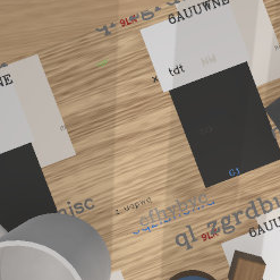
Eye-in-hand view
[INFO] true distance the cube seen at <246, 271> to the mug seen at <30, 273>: 6.5 inches
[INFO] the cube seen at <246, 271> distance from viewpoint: 13.0 inches
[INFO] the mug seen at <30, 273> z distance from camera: 14.3 inches
